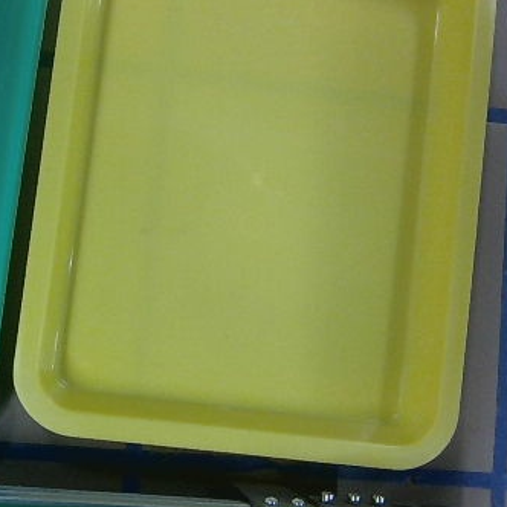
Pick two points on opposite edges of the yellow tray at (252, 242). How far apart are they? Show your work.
True size ≈ 26.1 cm
Edges: (44, 157), (477, 201)
Size in pixels = √((477 - 44)² + (201 - 157)²) = 435 px
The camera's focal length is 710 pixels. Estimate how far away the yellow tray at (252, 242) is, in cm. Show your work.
Depth = focal length · true size / size in pixels = 710 · 26.1 / 435 = 42.6 cm
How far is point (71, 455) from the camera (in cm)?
42.3
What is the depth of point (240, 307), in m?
0.439
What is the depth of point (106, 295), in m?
0.429
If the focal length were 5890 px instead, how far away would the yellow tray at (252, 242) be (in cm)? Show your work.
Depth = focal length · true size / size in pixels = 5890 · 26.1 / 435 = 353.4 cm
